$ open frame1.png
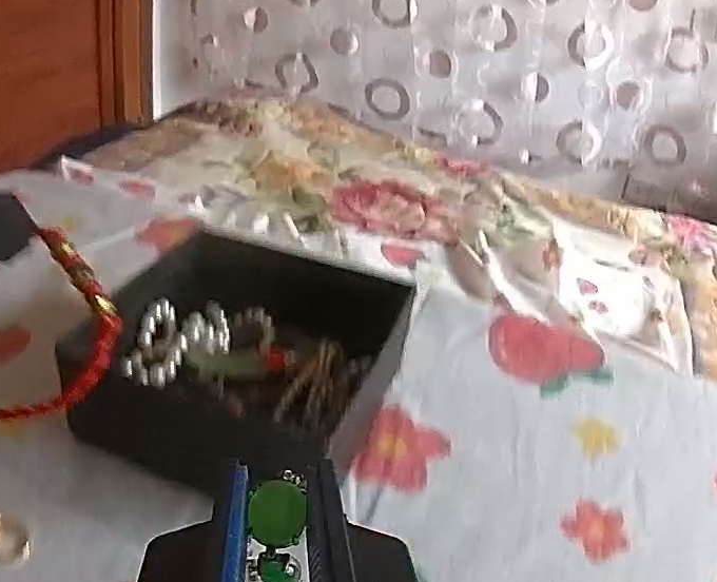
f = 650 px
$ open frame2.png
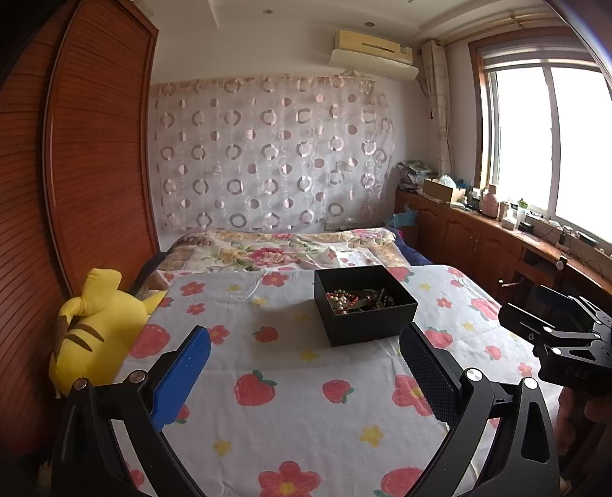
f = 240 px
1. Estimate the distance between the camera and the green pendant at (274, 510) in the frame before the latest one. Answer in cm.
It's roughly 11 cm from the lens.
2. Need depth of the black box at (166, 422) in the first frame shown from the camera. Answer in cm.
The depth is 25 cm.
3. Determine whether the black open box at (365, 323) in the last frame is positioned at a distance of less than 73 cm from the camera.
Yes.
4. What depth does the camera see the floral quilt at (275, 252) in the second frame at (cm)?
The camera is 127 cm from the floral quilt at (275, 252) in the second frame.
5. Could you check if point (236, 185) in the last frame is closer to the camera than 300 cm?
Yes.
